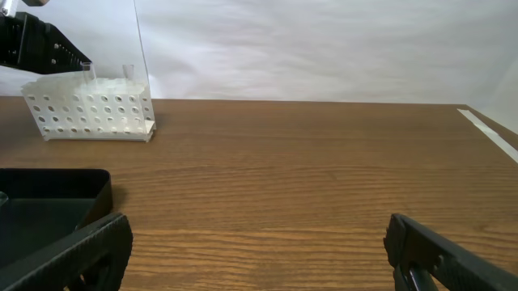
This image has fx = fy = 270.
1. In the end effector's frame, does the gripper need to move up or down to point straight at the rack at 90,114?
down
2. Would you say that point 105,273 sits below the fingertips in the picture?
yes
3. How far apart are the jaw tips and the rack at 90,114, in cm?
43
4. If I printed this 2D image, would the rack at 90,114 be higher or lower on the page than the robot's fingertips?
higher
